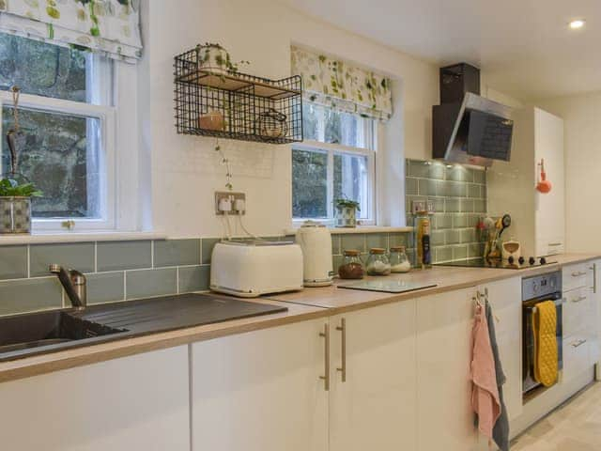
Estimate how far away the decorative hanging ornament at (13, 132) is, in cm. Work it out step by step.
Opposite edges: (15, 85), (11, 177)
Physical size ≈ 30.5 cm
Apparent size = sqrt((15 - 11)^2 + (177 - 85)^2) = 92 px
Focal length ≈ 510 px
Depth = focal length * physical size / apparent size = 510 * 30.5 / 92 = 169.1 cm
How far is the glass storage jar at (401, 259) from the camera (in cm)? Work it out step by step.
Opposite edges: (400, 246), (400, 272)
Physical size ≈ 15.1 cm
Apparent size = 272 - 246 = 26 px
Depth = focal length * physical size / apparent size = 510 * 15.1 / 26 = 296.2 cm
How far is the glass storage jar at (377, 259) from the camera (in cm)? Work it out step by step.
Opposite edges: (378, 247), (378, 275)
Physical size ≈ 15.1 cm
Apparent size = 275 - 247 = 28 px
Depth = focal length * physical size / apparent size = 510 * 15.1 / 28 = 275.0 cm
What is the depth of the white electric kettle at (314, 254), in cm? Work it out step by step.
Opposite edges: (311, 221), (315, 286)
Physical size ≈ 29.0 cm
Apparent size = sqrt((315 - 311)^2 + (286 - 221)^2) = 65 px
Depth = focal length * physical size / apparent size = 510 * 29.0 / 65 = 227.5 cm
